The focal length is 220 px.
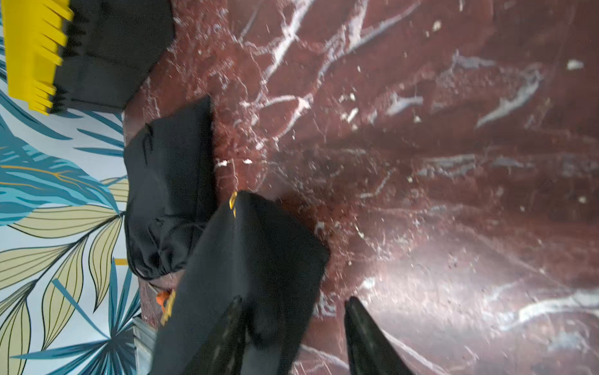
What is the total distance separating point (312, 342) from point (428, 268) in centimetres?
14.4

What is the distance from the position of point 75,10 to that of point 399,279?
1.536 ft

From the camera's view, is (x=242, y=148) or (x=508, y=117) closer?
(x=508, y=117)

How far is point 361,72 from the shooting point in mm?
185

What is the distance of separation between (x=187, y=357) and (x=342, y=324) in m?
0.135

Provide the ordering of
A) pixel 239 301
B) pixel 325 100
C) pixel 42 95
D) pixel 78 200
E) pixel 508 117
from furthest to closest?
pixel 78 200 → pixel 42 95 → pixel 325 100 → pixel 508 117 → pixel 239 301

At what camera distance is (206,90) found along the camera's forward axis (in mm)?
318

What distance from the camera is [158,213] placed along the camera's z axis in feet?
0.859

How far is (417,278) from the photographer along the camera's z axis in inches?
6.76

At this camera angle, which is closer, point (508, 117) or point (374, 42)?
point (508, 117)

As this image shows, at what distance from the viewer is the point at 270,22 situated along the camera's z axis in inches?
9.44

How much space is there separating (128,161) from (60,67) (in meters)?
0.202

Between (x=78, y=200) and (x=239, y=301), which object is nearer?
(x=239, y=301)

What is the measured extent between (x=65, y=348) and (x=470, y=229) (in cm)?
80.0

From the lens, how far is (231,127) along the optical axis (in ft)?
0.951

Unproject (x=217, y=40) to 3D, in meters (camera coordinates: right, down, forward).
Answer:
(-0.116, -0.193, 0.297)

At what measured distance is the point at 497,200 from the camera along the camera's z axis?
14.2 cm

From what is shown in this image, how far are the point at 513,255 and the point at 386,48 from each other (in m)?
0.160

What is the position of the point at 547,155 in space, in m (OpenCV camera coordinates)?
(0.142, -0.017, 0.128)

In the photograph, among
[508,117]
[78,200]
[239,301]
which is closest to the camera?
[239,301]

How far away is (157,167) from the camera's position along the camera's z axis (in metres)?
0.261

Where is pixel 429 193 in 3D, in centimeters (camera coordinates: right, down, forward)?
(9.6, 0.4, 16.3)

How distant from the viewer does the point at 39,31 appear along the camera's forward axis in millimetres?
278
